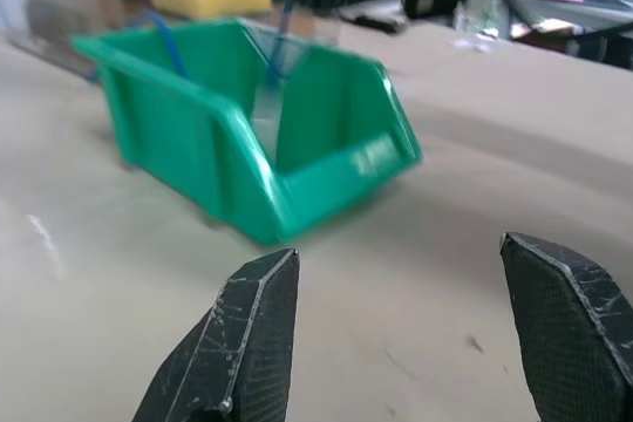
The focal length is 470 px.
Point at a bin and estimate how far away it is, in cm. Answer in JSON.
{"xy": [242, 140], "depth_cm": 21.3}
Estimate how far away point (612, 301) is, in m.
0.07
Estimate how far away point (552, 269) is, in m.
0.08
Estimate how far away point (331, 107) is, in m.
0.30
